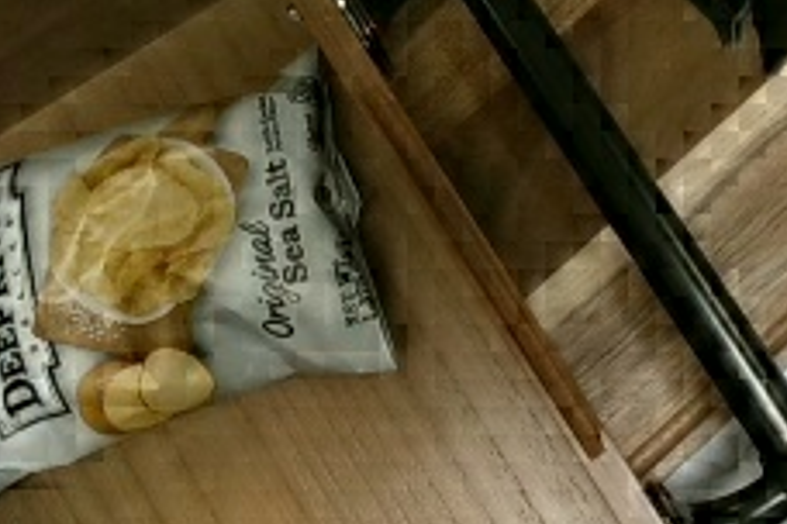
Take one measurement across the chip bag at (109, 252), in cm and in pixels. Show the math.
Real size ≈ 10.6 cm
Opposite edges: (76, 147), (164, 423)
Size in pixels = sqrt((164 - 76)^2 + (423 - 147)^2) = 290 px
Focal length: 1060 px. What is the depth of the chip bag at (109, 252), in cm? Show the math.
Distance = focal length * real size / size in pixels = 1060 * 10.6 / 290 = 38.7 cm
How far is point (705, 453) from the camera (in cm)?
42.1
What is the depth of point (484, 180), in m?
0.436
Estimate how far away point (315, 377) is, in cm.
40.9
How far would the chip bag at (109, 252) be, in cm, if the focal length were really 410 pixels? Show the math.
Distance = focal length * real size / size in pixels = 410 * 10.6 / 290 = 15.0 cm
